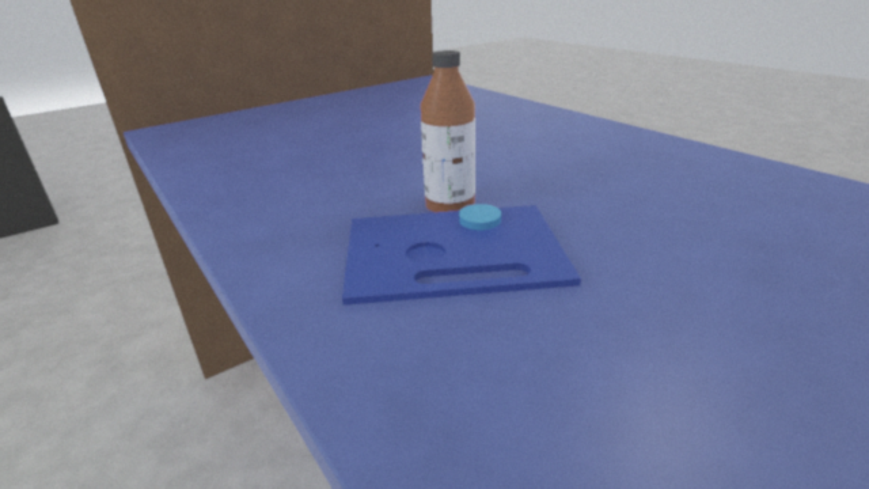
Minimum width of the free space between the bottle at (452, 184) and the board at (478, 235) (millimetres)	8
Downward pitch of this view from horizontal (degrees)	30
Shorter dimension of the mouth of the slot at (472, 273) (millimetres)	24
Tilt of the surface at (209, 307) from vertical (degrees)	0
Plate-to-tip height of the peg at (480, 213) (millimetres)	9
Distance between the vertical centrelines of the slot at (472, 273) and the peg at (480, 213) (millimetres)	109
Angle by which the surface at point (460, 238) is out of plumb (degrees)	90
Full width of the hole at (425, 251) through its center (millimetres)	41
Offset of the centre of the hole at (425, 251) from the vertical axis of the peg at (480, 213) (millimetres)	89
